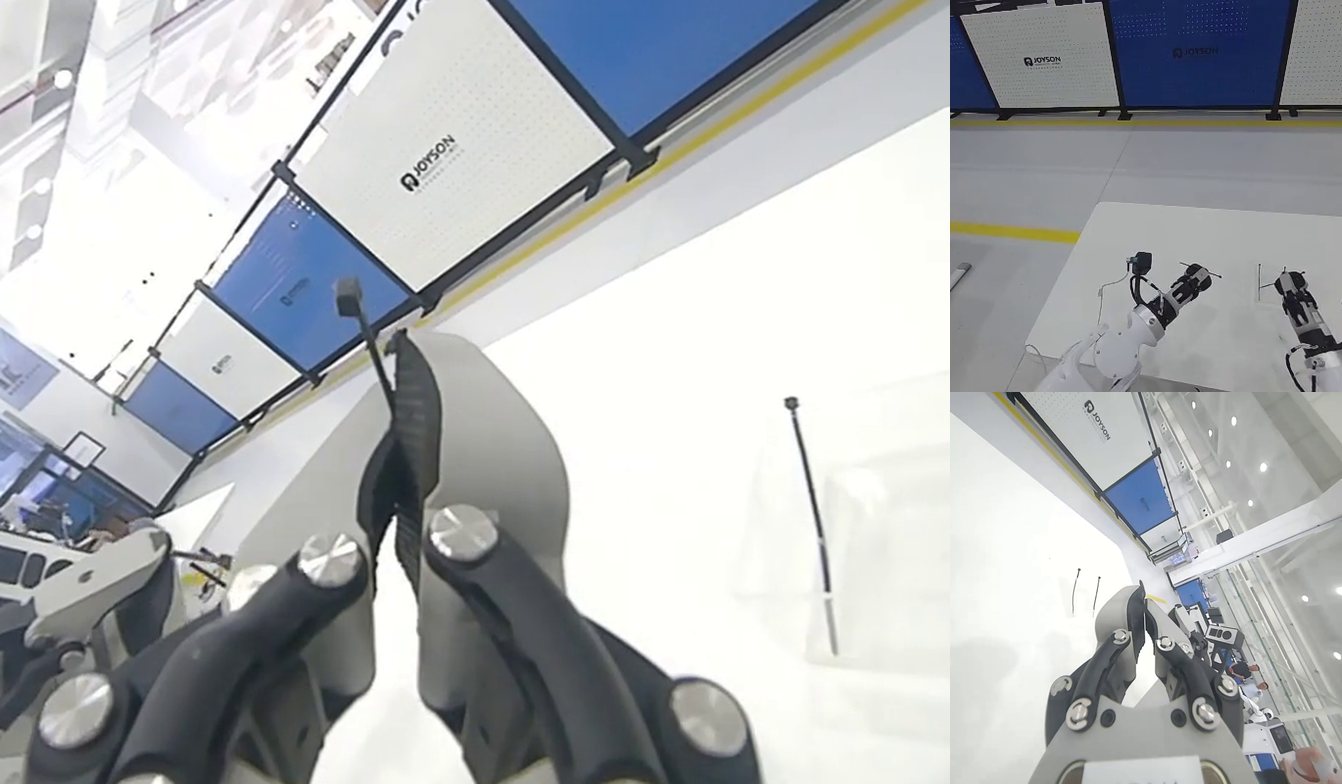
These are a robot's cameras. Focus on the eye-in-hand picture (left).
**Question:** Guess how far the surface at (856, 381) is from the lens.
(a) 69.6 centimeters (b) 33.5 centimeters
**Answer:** b

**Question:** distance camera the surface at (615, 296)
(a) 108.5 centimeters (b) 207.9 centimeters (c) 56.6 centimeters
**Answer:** c

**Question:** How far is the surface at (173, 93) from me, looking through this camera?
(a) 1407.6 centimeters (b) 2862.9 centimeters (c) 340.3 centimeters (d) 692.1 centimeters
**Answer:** d

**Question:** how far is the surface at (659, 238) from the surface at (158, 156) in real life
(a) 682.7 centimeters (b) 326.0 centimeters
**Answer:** a

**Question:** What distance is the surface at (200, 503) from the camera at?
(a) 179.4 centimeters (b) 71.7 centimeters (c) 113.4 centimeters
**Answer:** a

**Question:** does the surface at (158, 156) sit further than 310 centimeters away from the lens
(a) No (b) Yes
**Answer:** b

